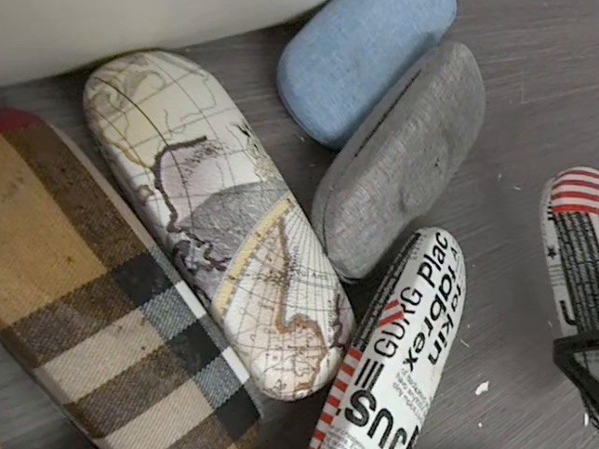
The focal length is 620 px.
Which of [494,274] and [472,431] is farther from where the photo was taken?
[494,274]

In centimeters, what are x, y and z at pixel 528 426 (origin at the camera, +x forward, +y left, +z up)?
(39.9, -15.4, -13.0)

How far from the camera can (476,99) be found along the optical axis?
0.387m

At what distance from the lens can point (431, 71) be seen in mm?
366

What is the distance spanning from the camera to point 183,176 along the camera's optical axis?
11.86 inches

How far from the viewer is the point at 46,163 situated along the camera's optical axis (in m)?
0.281

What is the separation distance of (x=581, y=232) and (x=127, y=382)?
23.9 cm

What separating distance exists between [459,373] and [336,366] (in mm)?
108

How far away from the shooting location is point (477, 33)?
0.474 metres

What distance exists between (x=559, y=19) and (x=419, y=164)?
0.277 m

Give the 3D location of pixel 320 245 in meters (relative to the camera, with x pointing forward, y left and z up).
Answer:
(0.326, -0.013, -0.010)

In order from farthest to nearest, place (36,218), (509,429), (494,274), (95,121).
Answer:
(494,274), (509,429), (95,121), (36,218)

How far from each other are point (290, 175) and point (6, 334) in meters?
0.153

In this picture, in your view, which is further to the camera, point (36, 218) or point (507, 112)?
point (507, 112)

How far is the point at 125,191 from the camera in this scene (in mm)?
303

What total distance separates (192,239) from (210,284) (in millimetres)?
19

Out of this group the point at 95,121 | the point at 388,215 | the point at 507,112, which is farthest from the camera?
the point at 507,112

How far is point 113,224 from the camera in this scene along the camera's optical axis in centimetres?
28.6

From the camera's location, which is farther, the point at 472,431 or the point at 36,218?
the point at 472,431

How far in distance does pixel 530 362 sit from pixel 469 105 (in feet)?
0.564

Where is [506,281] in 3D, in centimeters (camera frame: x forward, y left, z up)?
(42.3, -14.4, -3.5)

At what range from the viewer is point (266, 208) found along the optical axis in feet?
1.034

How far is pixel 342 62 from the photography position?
0.357 m
